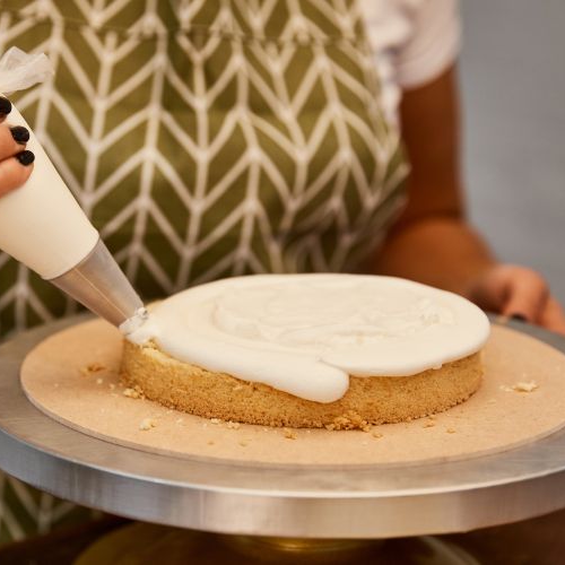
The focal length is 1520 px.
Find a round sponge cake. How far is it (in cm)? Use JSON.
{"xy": [307, 351], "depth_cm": 68.7}
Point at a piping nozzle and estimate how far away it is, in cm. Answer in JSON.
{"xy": [104, 289], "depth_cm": 70.4}
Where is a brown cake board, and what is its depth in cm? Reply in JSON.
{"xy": [454, 433], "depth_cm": 66.8}
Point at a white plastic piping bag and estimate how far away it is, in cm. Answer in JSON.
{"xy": [29, 205], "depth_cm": 65.4}
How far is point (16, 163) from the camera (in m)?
0.64
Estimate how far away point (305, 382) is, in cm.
67.0
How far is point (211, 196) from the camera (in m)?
0.91
